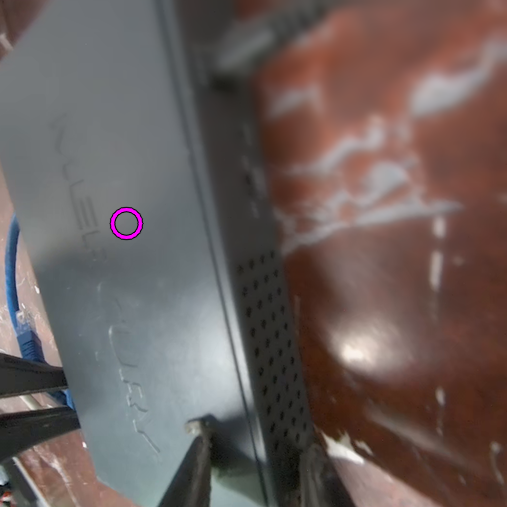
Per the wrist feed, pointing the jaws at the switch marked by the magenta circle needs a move up.
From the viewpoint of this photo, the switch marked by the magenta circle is 3.6 inches away.
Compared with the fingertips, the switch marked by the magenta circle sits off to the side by 1.3 inches to the left.
